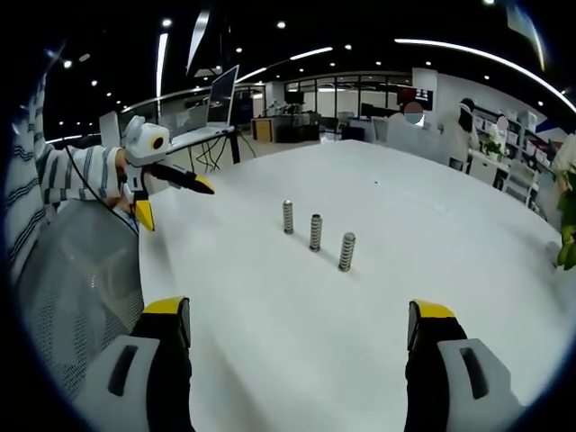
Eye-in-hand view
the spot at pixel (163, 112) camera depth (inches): 171
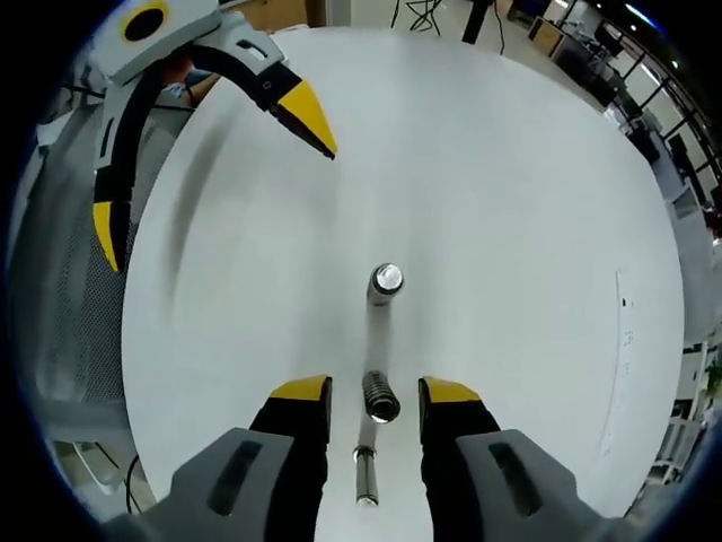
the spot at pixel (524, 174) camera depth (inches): 8
